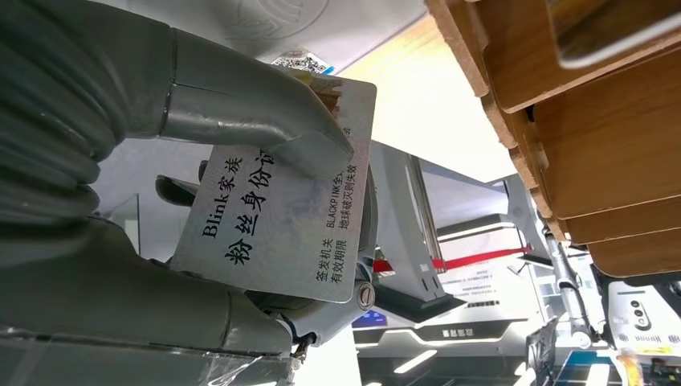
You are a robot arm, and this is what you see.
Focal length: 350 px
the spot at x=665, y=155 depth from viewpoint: 13 cm
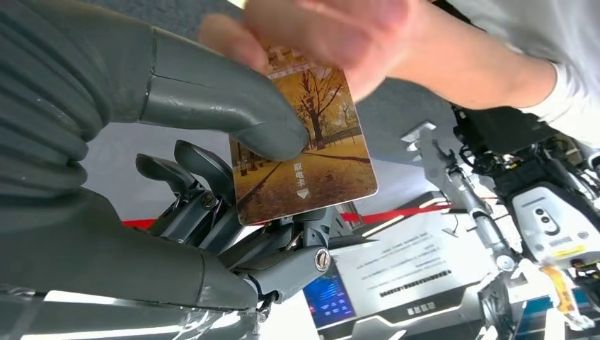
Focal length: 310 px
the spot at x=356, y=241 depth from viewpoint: 123 cm
